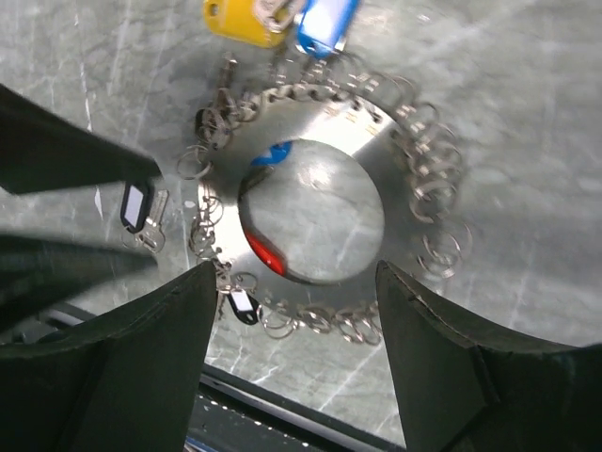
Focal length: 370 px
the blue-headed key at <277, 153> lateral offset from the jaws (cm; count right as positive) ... -1.2
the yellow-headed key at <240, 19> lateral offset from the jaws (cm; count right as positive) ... -3.0
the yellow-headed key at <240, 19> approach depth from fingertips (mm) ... 118
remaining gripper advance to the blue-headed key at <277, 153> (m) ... 0.081
